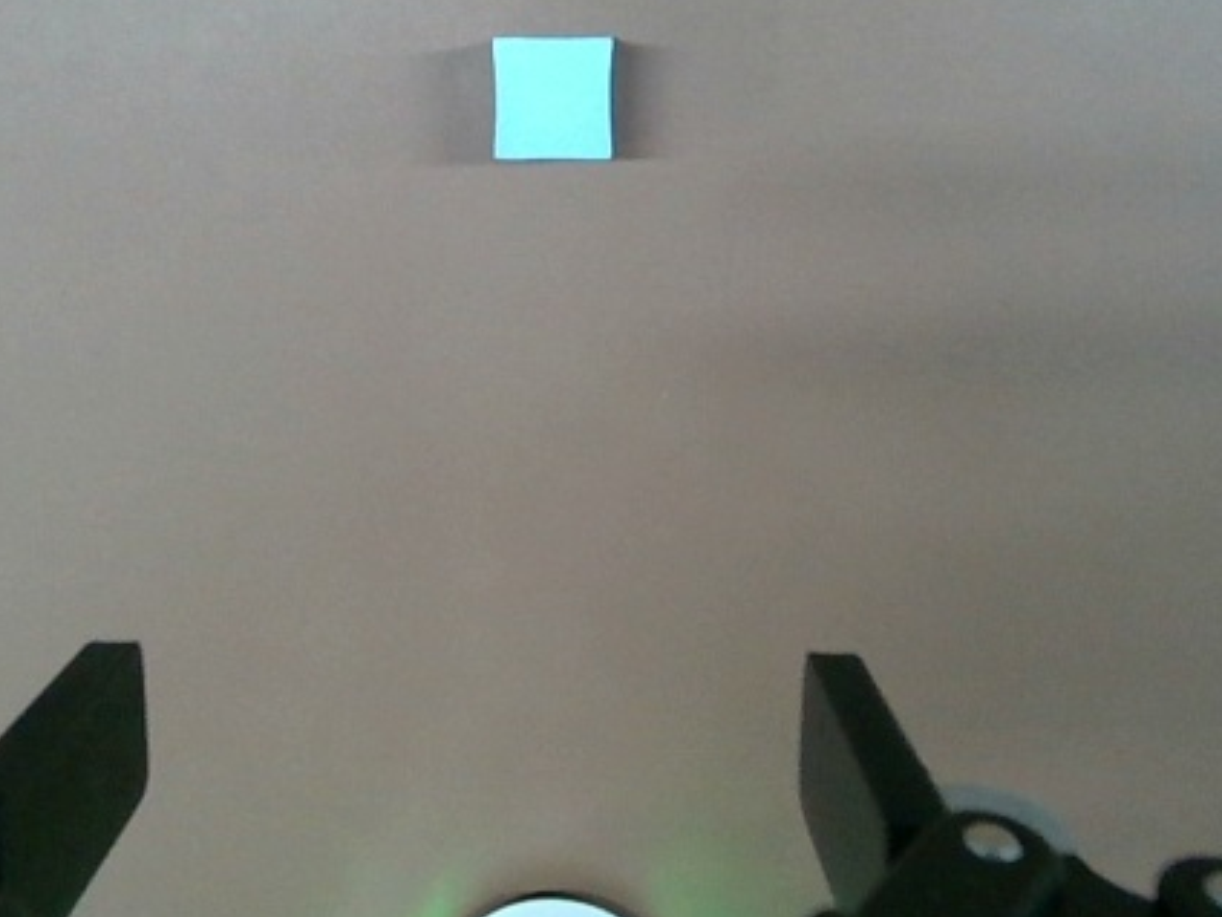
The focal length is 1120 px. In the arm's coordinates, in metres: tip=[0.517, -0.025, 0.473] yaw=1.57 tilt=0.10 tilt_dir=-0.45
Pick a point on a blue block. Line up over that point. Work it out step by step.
Blue block: at (554, 99)
Where the gripper would land: (565, 253)
Error right in the image: about -0.002 m
Error up in the image: about 0.087 m
Image right, in the arm's axes = (cos(yaw), sin(yaw)) = (cos(1.57), sin(1.57)) = (0.001, 1.000)
Image up, in the arm's axes = (-sin(yaw), cos(yaw)) = (-1.000, 0.001)
Move = error right * image right + error up * image up = -0.002 * (0.001, 1.000) + 0.087 * (-1.000, 0.001) = (-0.087, -0.002) m
New position = tip + move = (0.517, -0.025) + (-0.087, -0.002) = (0.430, -0.027) m
Distance to move = sqrt((-0.087)^2 + (-0.002)^2) = 0.087 m
Lined up before the move (within 0.02 m)? 0.087 >= 0.02, so no
